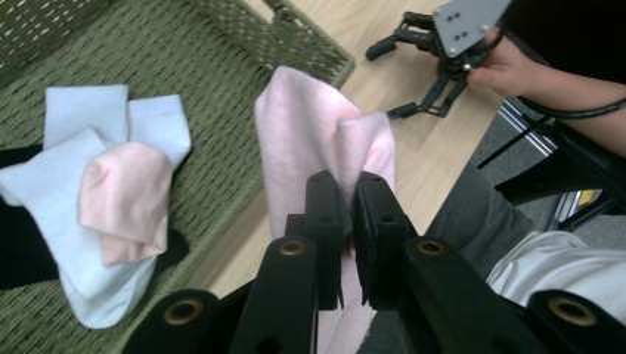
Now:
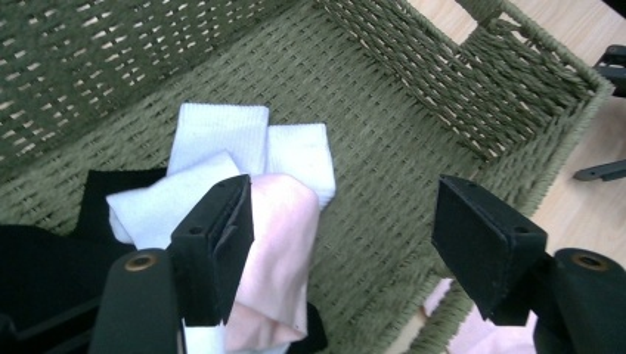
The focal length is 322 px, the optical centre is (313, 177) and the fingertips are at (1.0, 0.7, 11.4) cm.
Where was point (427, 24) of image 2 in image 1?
[246, 7]
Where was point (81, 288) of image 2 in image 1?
out of view
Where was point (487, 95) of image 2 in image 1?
[298, 63]
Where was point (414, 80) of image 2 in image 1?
[252, 50]
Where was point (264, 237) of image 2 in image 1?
[118, 188]
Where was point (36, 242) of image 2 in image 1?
out of view
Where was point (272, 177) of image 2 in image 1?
[126, 145]
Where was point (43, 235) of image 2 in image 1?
out of view
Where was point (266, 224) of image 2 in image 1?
[120, 180]
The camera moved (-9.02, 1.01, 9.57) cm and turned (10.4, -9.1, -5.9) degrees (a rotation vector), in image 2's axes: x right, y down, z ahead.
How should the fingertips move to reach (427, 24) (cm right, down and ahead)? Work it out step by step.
Same point in image 1: (246, 7)
Lens distortion: small
Without the rotation = (246, 7) rotated by (-10.4, 9.1, 5.9) degrees = (314, 75)
Parallax in x = 314 − 427 = -113 px
Pixels from centre = 314 − 313 = 1 px
Depth = (focal length × move right − pixels from centre × move ahead) ÷ parallax = (322 × (-9.02) − 1 × 9.57) ÷ (-113) = (-2904.44 − 9.57) ÷ (-113) = -2914.01 ÷ (-113) = 25.8 cm
Right of the camera ≈ 9.2 cm
Down from the camera ≈ -12.4 cm
From the fingertips = (right, down, depth) − fingertips = (9.2, -12.4, 25.8) − (1.0, 0.7, 11.4) = (8.2, -13.1, 14.4) cm
Between the fingers? no
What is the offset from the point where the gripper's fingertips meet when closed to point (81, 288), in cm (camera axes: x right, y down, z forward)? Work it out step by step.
Same point in image 1: out of view, so can't triangulate
Estimated depth ≈ 19.2 cm
Right of the camera ≈ -14.0 cm
Down from the camera ≈ 6.7 cm
From the fingertips = (right, down, depth) − fingertips = (-14.0, 6.7, 19.2) − (1.0, 0.7, 11.4) = (-15.0, 6.0, 7.8) cm
Between the fingers? no
